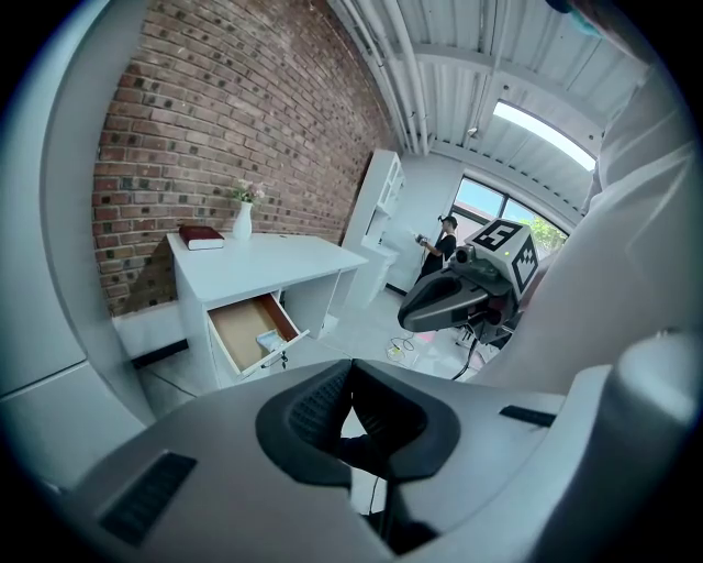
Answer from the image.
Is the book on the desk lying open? No, it's closed.
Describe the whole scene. A gripper is in the foreground of a bright room with a brick wall, a white ribbed ceiling and a window at the back. A white desk with a pulled-out drawer stands by the wall, with a dark red book and a white vase of flowers on top. A second gripper with black-and-white square markers is on the right, and a person in dark clothes and a cap stands in the background.
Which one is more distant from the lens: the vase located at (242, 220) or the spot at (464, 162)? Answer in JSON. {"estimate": "spot at (464, 162)"}
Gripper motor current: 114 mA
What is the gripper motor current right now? The gripper motor current is 114 mA.
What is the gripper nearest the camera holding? Nothing, it looks empty.
